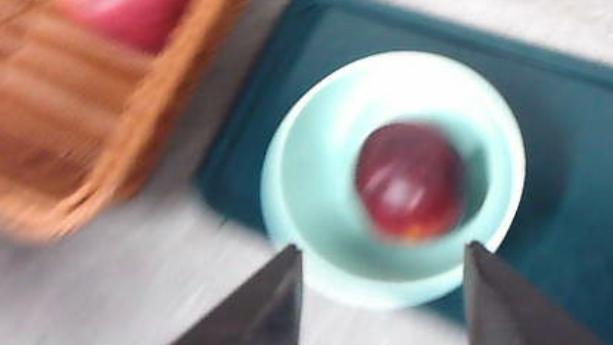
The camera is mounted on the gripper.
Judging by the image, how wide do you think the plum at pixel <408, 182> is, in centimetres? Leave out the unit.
5.0

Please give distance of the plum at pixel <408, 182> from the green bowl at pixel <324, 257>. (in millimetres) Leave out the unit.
54

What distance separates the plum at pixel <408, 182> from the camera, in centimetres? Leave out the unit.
30.5

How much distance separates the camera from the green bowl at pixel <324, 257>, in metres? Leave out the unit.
0.313

